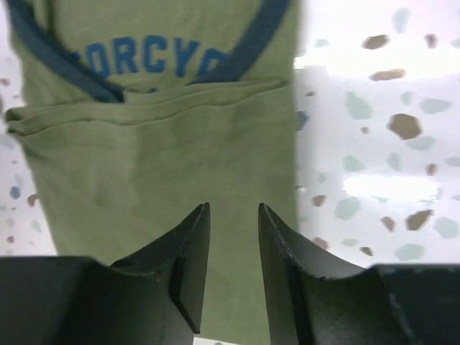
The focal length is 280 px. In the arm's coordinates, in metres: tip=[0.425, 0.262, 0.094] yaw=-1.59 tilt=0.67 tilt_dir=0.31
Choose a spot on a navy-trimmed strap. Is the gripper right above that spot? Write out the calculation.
Navy-trimmed strap: at (266, 23)
Where the gripper would land: (256, 178)
Offset right in the image: about 0.004 m
Offset up in the image: about 0.108 m
Image right, in the arm's axes = (cos(yaw), sin(yaw)) = (cos(-1.59), sin(-1.59)) = (-0.019, -1.000)
Image up, in the arm's axes = (-sin(yaw), cos(yaw)) = (1.000, -0.019)
Move = offset right * image right + offset up * image up = 0.004 * (-0.019, -1.000) + 0.108 * (1.000, -0.019) = (0.108, -0.006) m
Goal = tip + move = (0.425, 0.262) + (0.108, -0.006) = (0.533, 0.256) m
Length of the move = sqrt(0.108^2 + (-0.006)^2) = 0.108 m
Lined up (within 0.02 m)? 0.108 >= 0.02, so no
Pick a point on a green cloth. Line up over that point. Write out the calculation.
Green cloth: at (122, 169)
Where the gripper would land: (256, 178)
Offset right in the image: about -0.104 m
Offset up in the image: about 0.006 m
Image right, in the arm's axes = (cos(yaw), sin(yaw)) = (cos(-1.59), sin(-1.59)) = (-0.019, -1.000)
Image up, in the arm's axes = (-sin(yaw), cos(yaw)) = (1.000, -0.019)
Move = offset right * image right + offset up * image up = -0.104 * (-0.019, -1.000) + 0.006 * (1.000, -0.019) = (0.008, 0.104) m
Goal = tip + move = (0.425, 0.262) + (0.008, 0.104) = (0.433, 0.366) m
Length of the move = sqrt(0.008^2 + 0.104^2) = 0.104 m
Lined up already (within 0.02 m)? 0.104 >= 0.02, so no
